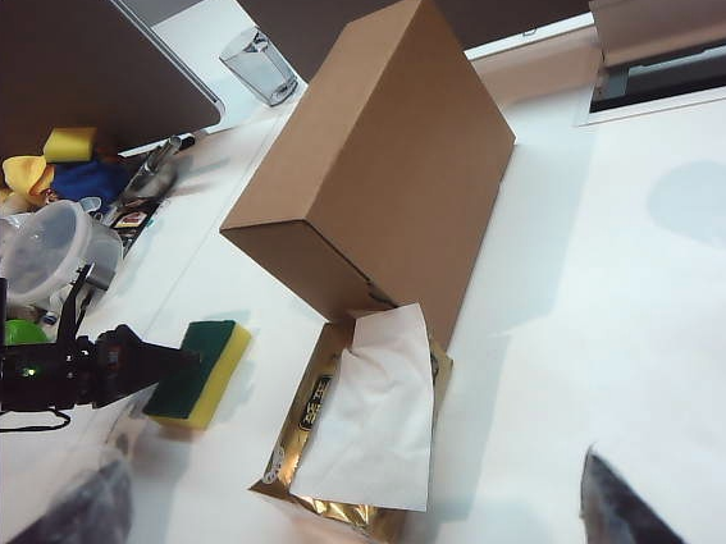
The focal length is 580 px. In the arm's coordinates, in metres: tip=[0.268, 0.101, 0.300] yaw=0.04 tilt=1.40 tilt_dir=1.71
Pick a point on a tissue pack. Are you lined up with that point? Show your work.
Tissue pack: pixel (366, 429)
Spot straight below the gripper: below the picture
Offset right in the picture ≈ -0.148 m
Offset up in the picture ≈ 0.147 m
Picture right, in the arm's axes = (cos(yaw), sin(yaw)) = (cos(0.04), sin(0.04)) = (0.999, 0.040)
Picture up, in the arm's axes = (-sin(yaw), cos(yaw)) = (-0.040, 0.999)
Move = offset right × picture right + offset up × picture up = -0.148 × (0.999, 0.040) + 0.147 × (-0.040, 0.999) = (-0.154, 0.141) m
New position = tip + move = (0.268, 0.101) + (-0.154, 0.141) = (0.114, 0.242) m
Length of the move = √((-0.154)² + 0.141²) = 0.209 m
Lined up (within 0.02 m)? 0.209 ≥ 0.02, so no
